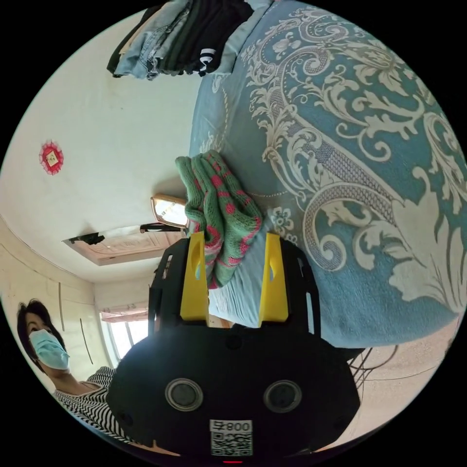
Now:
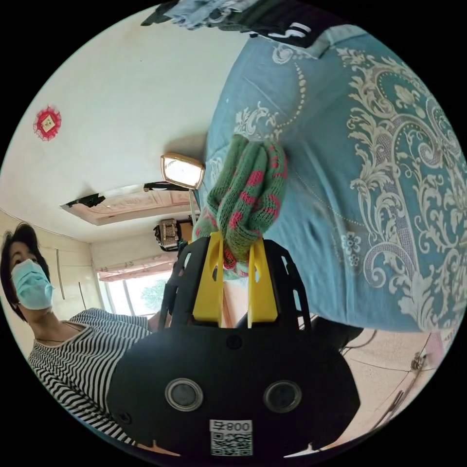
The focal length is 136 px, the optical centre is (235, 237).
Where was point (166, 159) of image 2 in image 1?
[155, 200]
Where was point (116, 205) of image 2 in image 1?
[116, 246]
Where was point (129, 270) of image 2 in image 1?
[131, 312]
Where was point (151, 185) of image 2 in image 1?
[146, 226]
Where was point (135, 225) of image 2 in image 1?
[137, 268]
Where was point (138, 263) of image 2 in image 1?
[140, 306]
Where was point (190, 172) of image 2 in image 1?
[179, 211]
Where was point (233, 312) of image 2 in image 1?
hidden
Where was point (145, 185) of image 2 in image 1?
[141, 226]
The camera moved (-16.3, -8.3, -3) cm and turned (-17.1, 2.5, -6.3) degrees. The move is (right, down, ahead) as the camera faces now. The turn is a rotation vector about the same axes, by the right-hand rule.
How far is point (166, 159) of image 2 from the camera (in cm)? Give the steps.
In image 1: (155, 200)
Lens distortion: too large to triangulate
Estimated depth ≈ 99.2 cm
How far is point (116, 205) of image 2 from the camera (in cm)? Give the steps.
In image 1: (116, 246)
Lens distortion: too large to triangulate
Estimated depth ≈ 170.0 cm
